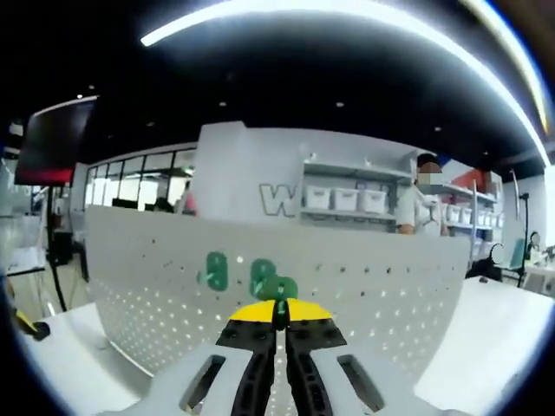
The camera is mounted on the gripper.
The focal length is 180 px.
Query: How far from the camera would you say the point at (x=334, y=201) is? Measure in metres.
Result: 2.04
Query: Note to self: check how much farther the point at (x=235, y=71) is from the camera than the point at (x=168, y=229). Measure in metres.
Result: 1.49
Query: camera to the point at (x=316, y=170) longer than camera to the point at (x=234, y=191)?
Result: Nope
Query: Not the pixel distance, the real one: how far is the point at (x=235, y=71) from the point at (x=316, y=170)? Measure in metres.
Result: 1.65
Query: What distance separates the point at (x=172, y=189) from the point at (x=168, y=229)? Measure in metres.
Result: 3.91
Query: Depth comparison between the point at (x=172, y=189) and the point at (x=293, y=163): which is farther?
Result: point at (x=172, y=189)
